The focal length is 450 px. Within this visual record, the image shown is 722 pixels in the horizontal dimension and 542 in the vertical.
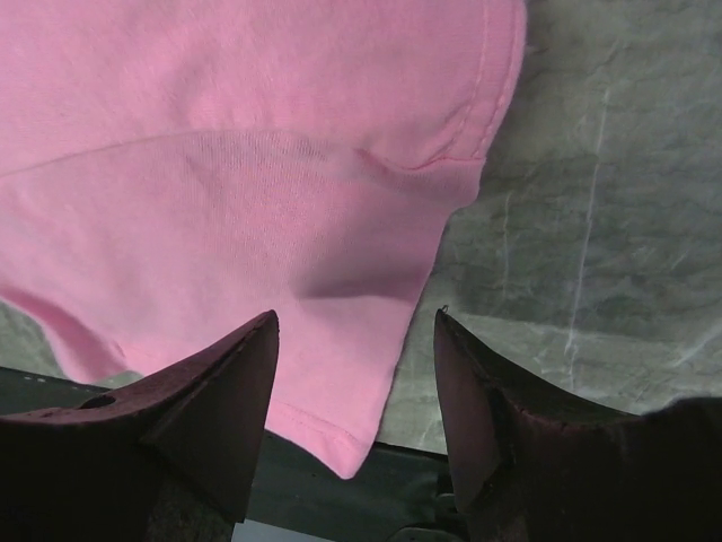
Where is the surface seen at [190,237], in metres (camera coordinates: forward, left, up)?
(0.153, 0.062, 0.011)

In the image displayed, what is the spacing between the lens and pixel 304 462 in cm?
24.9

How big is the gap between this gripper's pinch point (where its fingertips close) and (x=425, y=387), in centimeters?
5.7

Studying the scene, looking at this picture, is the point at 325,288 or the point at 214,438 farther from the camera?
the point at 325,288

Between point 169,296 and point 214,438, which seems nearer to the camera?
point 214,438

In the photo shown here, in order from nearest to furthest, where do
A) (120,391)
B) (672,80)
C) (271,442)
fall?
(120,391) < (672,80) < (271,442)

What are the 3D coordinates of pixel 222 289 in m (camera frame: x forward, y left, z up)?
(0.171, 0.057, -0.008)

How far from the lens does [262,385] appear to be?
5.00 inches

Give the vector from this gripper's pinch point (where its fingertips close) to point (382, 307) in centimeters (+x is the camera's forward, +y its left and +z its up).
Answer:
(1.7, -1.0, 0.4)

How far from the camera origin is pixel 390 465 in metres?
0.228

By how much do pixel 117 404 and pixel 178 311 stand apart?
12.0cm

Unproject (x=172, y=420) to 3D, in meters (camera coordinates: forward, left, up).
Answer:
(0.071, 0.032, -0.024)

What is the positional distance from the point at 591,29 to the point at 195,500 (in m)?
0.130

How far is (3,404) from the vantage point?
31.3 centimetres

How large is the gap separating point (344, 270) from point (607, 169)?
3.36 inches

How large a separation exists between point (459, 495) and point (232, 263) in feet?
0.342

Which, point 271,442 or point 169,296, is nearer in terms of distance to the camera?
point 169,296

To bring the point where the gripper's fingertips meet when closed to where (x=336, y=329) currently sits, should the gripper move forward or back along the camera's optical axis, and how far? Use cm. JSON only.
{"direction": "forward", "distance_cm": 2.8}

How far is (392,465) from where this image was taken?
228 mm

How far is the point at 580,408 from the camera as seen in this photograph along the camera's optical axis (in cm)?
7.2

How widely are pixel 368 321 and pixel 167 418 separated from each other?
0.106 m

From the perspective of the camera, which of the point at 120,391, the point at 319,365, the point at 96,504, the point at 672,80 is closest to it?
the point at 96,504

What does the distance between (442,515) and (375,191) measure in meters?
0.191

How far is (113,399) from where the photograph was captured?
0.078 metres

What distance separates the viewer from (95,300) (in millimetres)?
192

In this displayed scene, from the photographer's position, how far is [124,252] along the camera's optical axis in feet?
0.538

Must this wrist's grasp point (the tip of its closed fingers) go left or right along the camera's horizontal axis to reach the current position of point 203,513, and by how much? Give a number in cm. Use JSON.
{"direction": "left", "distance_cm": 2.7}
